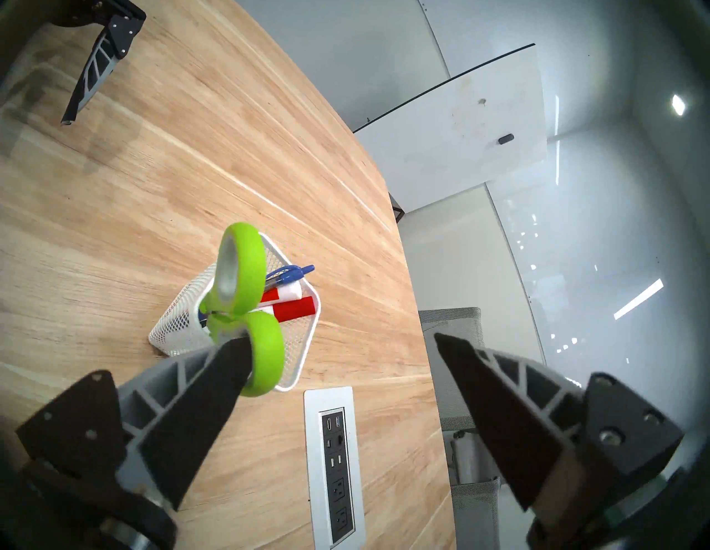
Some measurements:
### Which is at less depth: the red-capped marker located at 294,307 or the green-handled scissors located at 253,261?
green-handled scissors

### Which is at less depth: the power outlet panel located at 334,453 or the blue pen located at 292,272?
blue pen

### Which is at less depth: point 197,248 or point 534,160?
point 197,248

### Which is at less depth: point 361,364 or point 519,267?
point 361,364

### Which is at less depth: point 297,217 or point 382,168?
point 297,217

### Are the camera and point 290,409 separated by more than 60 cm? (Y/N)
N

